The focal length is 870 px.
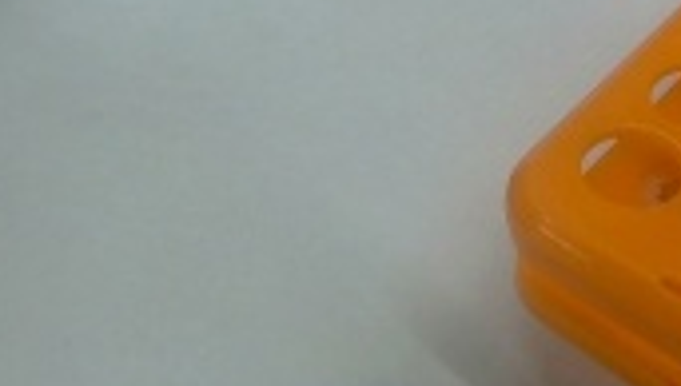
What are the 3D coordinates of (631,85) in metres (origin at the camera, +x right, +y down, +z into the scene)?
(0.057, -0.021, 0.171)

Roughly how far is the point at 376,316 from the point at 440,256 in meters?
0.022

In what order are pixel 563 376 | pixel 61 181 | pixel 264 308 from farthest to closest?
pixel 61 181, pixel 264 308, pixel 563 376

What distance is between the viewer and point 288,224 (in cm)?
22.2

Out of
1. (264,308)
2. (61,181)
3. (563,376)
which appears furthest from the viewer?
(61,181)

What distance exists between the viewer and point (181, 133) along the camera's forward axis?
249 millimetres

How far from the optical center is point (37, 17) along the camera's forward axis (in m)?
0.294

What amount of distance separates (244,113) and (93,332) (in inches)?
3.02

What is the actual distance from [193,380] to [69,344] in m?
0.034

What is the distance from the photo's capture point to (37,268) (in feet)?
0.737

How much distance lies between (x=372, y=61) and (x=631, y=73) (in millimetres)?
98

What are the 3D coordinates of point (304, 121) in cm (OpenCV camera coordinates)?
(-1.0, -2.1, 24.5)

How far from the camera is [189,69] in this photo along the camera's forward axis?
0.265 m

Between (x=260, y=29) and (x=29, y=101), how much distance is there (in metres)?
0.076

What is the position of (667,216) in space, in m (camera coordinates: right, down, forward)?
(0.056, 0.004, 0.150)

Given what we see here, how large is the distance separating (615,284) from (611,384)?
45 mm

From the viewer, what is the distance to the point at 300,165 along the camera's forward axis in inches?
9.24

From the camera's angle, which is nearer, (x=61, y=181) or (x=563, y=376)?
(x=563, y=376)

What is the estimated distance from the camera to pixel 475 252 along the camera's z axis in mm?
210

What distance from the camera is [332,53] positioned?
0.858 feet

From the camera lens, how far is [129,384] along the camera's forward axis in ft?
0.656

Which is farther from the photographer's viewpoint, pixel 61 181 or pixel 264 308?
pixel 61 181
